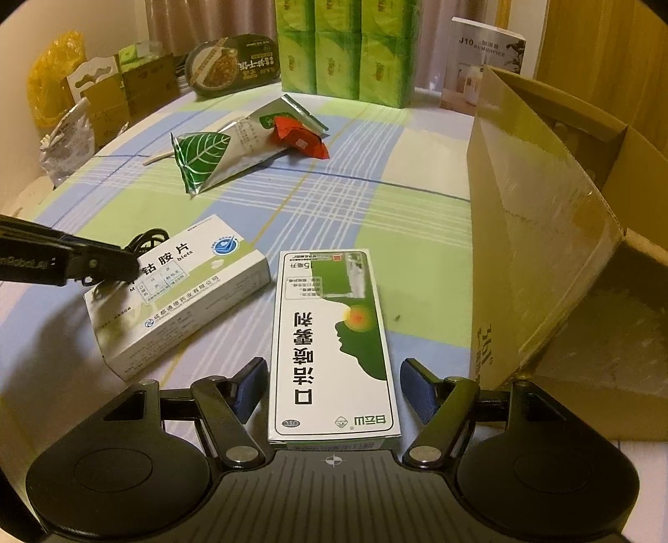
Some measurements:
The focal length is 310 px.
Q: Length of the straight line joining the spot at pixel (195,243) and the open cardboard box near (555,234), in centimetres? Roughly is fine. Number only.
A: 20
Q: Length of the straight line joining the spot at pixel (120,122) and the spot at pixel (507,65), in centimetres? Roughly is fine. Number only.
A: 124
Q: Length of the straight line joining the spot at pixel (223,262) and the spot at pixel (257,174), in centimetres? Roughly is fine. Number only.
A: 16
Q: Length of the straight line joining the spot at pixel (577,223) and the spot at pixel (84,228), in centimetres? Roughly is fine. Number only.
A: 39
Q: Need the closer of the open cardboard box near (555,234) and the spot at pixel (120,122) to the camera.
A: open cardboard box near (555,234)
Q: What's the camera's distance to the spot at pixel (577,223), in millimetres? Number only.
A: 72
